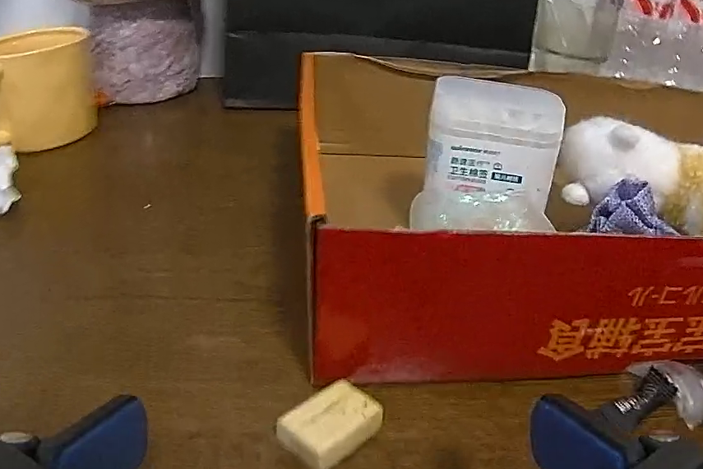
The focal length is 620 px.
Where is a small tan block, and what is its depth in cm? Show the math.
Pixel: (331, 423)
Edge pixels: (291, 454), (371, 395)
Apparent span = √((371 - 291)² + (454 - 395)²) = 99 px
Real span ≈ 3.5 cm
Distance from the camera = focal length · real span / apparent span = 620 · 3.5 / 99 = 21.9 cm
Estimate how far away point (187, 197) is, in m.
0.36
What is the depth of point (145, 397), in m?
0.22
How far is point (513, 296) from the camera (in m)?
0.21
